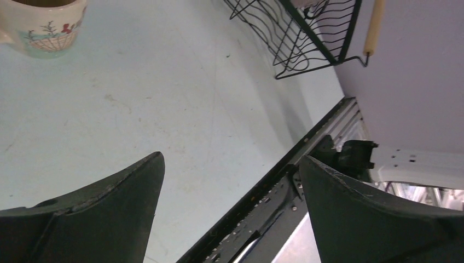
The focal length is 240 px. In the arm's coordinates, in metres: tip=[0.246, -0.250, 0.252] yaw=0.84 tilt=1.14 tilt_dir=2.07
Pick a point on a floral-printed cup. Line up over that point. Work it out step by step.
Floral-printed cup: at (39, 29)
Going straight down, the gripper lands at: (134, 165)
Offset right in the image ≈ -0.114 m
Offset up in the image ≈ 0.121 m
Image right, in the arm's axes = (cos(yaw), sin(yaw)) = (cos(0.84), sin(0.84)) = (0.667, 0.745)
Image up, in the arm's axes = (-sin(yaw), cos(yaw)) = (-0.745, 0.667)
Move = offset right * image right + offset up * image up = -0.114 * (0.667, 0.745) + 0.121 * (-0.745, 0.667) = (-0.166, -0.004) m
New position = tip + move = (0.246, -0.250) + (-0.166, -0.004) = (0.080, -0.254) m
Distance to move = sqrt((-0.166)^2 + (-0.004)^2) = 0.166 m
Lined up already (within 0.02 m)? 0.166 >= 0.02, so no
